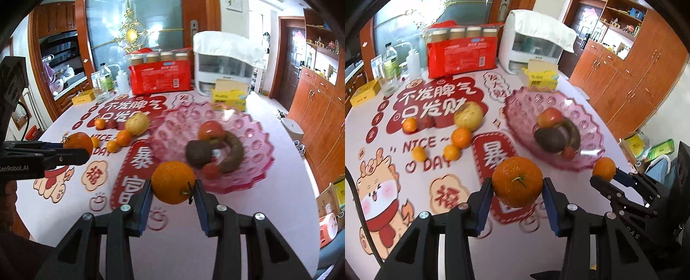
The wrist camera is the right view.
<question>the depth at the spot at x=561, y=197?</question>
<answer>8 centimeters</answer>
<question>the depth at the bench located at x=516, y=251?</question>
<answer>18 centimeters</answer>
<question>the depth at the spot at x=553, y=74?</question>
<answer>49 centimeters</answer>
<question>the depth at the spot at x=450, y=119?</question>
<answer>32 centimeters</answer>
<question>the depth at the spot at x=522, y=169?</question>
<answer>11 centimeters</answer>
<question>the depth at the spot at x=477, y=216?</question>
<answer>7 centimeters</answer>
